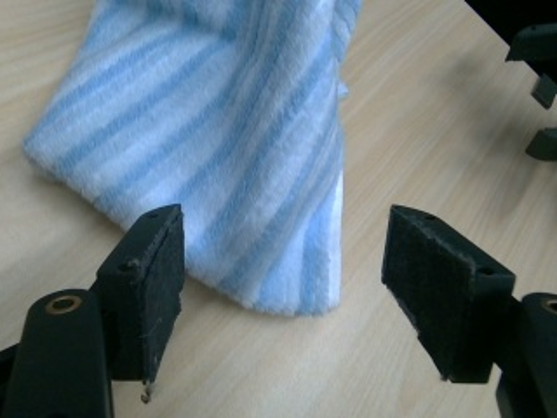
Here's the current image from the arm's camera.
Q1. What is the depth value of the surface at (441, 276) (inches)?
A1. 3.2

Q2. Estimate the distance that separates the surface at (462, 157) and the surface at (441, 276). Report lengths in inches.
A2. 8.9

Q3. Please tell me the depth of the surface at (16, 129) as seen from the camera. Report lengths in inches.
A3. 6.0

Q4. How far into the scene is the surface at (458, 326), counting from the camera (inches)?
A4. 3.0

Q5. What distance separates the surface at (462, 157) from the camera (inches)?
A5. 11.0

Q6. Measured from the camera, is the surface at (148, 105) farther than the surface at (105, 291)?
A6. yes

